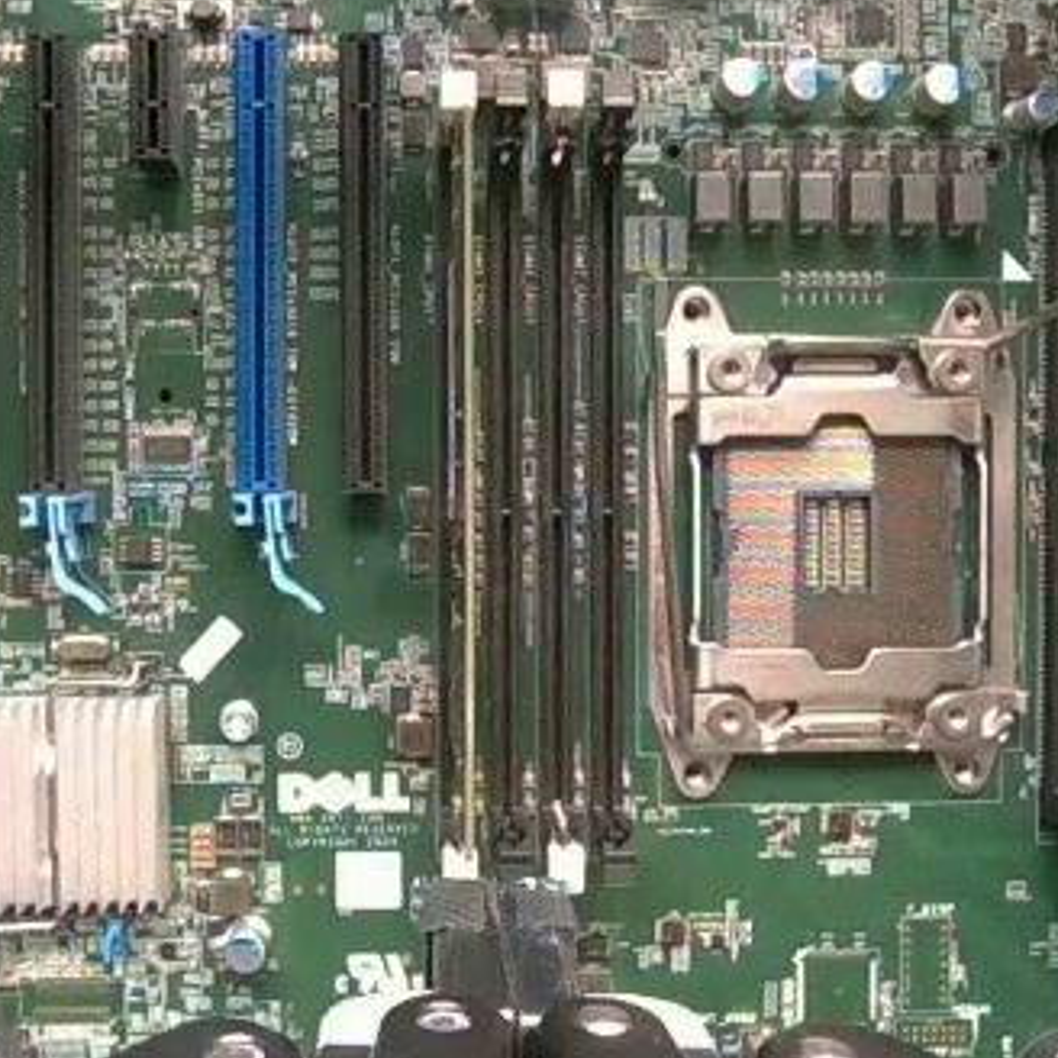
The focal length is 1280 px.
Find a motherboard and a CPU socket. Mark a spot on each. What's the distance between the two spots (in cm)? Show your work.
Motherboard: at (488, 443), depth ~ 25.7 cm
CPU socket: at (830, 488), depth ~ 25.8 cm
Gap in the image plane ~ 7.0 cm
Depth gap = 25.8 - 25.7 = 0.1 cm
Total distance = sqrt(gap in the image plane**2 + depth gap**2) = sqrt(7.0**2 + 0.1**2) = 7.0 cm
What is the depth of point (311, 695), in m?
0.258
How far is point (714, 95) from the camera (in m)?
0.256
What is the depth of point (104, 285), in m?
0.256
